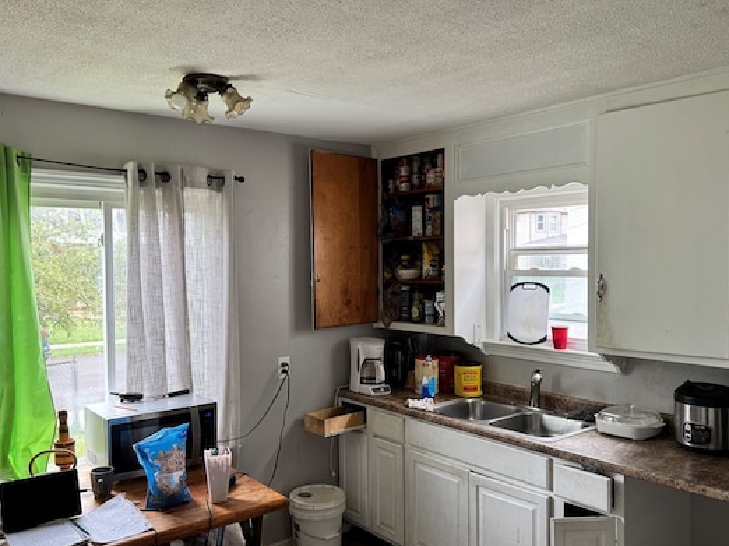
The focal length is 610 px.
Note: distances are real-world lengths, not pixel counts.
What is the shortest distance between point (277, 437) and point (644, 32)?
266 cm

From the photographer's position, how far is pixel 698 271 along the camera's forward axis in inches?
92.8

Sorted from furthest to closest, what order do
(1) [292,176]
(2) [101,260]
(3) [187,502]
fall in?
1. (1) [292,176]
2. (2) [101,260]
3. (3) [187,502]

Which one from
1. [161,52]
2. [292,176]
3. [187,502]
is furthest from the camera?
[292,176]

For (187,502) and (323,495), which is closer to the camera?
(187,502)

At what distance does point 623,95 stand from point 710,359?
1.13 metres

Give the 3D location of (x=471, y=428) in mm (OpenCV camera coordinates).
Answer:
(501, 728, 2857)

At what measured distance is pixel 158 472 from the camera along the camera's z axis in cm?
234

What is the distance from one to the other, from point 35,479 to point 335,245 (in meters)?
1.97

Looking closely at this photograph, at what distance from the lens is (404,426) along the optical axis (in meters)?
3.25

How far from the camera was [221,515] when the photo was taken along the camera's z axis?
2.30 meters

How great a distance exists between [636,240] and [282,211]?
6.09 ft

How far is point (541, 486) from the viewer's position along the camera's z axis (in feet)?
8.47

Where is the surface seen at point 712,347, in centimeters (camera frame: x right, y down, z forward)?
(133, 28, 233)

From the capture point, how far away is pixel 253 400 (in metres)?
3.36

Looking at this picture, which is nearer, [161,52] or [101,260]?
[161,52]

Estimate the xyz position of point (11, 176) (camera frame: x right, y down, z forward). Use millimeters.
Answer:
(-1445, -394, 2510)

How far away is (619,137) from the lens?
259cm

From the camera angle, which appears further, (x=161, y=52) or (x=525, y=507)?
(x=525, y=507)

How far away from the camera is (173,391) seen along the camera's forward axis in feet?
9.72

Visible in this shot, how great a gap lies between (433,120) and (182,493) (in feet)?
6.94

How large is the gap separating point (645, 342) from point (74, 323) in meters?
2.54

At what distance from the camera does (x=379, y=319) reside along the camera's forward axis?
3.83 m
